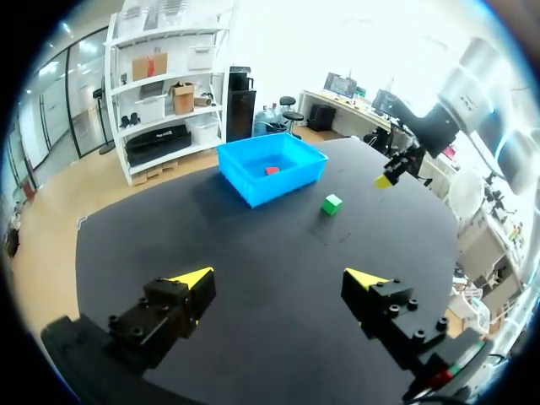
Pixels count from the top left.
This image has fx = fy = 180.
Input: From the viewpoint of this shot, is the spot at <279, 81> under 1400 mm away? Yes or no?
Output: No
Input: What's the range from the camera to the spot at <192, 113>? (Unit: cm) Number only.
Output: 131.7
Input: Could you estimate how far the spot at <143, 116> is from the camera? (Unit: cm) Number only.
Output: 102.7
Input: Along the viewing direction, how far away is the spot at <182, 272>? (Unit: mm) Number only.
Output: 239
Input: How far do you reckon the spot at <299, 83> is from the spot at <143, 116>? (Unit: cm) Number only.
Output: 223.3
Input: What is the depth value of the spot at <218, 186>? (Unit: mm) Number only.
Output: 398
